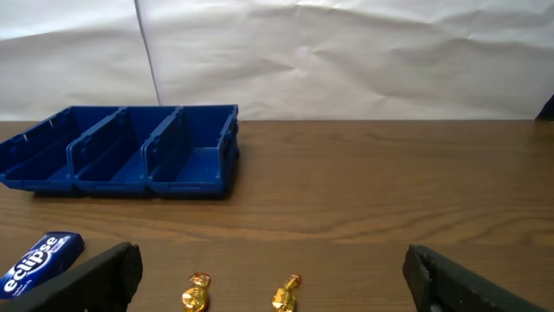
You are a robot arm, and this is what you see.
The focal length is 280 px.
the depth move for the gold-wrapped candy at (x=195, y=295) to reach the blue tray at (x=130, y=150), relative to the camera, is farther
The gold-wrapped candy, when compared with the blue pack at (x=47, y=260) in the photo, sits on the right.
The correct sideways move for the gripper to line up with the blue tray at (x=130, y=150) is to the left.
